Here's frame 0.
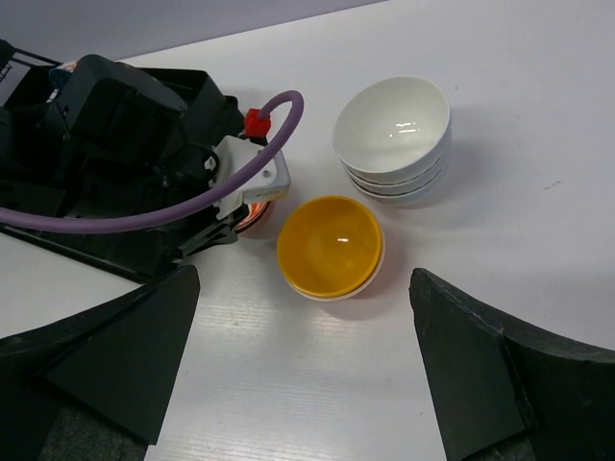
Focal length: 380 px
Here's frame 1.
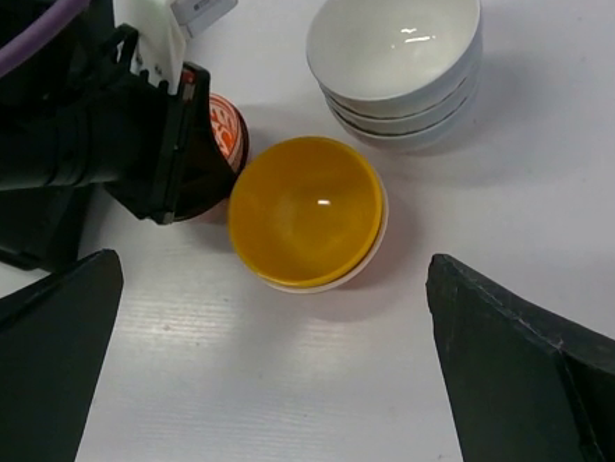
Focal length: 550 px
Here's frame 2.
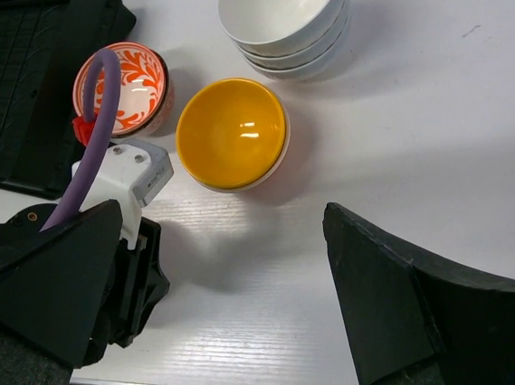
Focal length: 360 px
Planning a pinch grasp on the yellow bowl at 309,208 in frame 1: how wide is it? 113 mm
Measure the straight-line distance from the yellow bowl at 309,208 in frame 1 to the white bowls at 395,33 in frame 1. 144 mm
